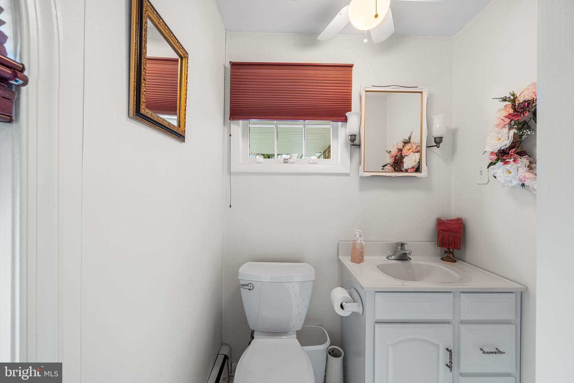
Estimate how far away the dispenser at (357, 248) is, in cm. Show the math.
Edges: (358, 229), (357, 263)
Physical span ≈ 21.6 cm
Apparent span = sqrt((358 - 357)^2 + (263 - 229)^2) = 34 px
Focal length ≈ 210 px
Distance = focal length * physical span / apparent span = 210 * 21.6 / 34 = 133.4 cm
